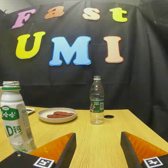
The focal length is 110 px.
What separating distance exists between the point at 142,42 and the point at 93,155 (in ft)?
3.429

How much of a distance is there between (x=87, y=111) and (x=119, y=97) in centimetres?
35.6

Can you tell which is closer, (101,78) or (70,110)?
(70,110)

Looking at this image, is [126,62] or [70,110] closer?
[70,110]

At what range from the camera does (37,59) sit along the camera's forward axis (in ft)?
3.224

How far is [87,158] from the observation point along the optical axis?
0.204 metres

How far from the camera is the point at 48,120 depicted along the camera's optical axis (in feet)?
1.479

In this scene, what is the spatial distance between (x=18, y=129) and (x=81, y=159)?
0.158 metres

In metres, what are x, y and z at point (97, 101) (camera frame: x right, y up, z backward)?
(0.053, -0.082, -0.451)

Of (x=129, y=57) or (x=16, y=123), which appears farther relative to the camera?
(x=129, y=57)

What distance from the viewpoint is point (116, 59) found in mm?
938

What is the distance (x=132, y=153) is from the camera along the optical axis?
0.080m

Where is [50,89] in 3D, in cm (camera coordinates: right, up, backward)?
(-29.2, -5.6, -94.7)

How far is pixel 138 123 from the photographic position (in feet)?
1.338

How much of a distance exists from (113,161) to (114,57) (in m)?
0.916

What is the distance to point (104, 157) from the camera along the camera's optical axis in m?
0.201

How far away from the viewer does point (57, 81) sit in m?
0.947
